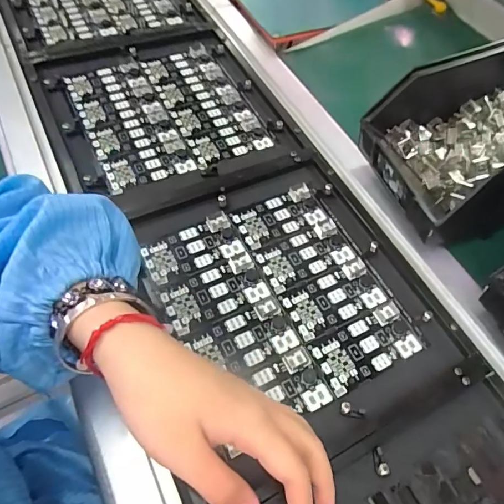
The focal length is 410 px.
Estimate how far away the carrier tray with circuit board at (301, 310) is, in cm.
39.7
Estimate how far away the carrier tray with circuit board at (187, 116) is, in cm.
51.2
